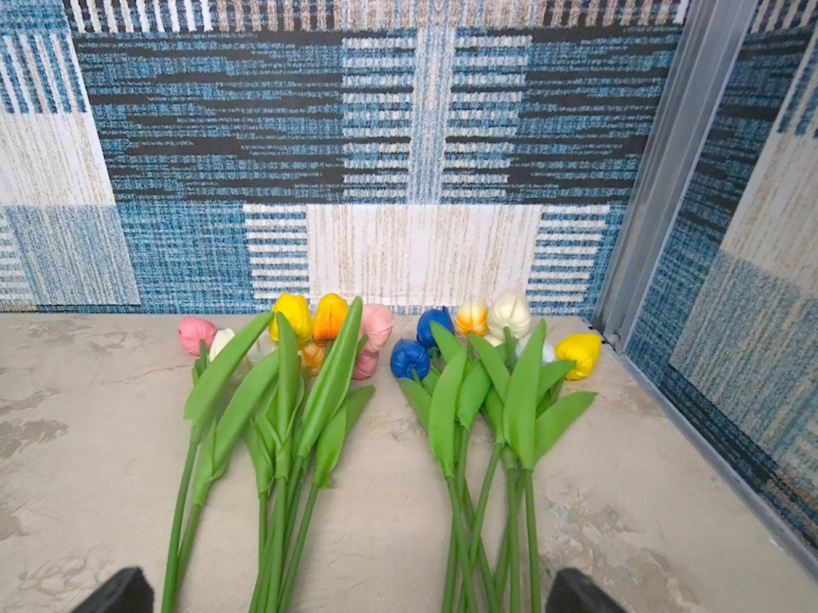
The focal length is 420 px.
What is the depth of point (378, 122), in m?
0.414
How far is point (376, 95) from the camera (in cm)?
40.3
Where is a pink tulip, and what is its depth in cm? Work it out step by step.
Location: (378, 320)
Endpoints: (371, 352), (380, 305)
Apparent size = √((380 - 371)² + (352 - 305)²) = 48 px
Actual size ≈ 3.6 cm
Depth = focal length · actual size / apparent size = 420 · 3.6 / 48 = 31.5 cm
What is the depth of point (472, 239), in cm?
46.6
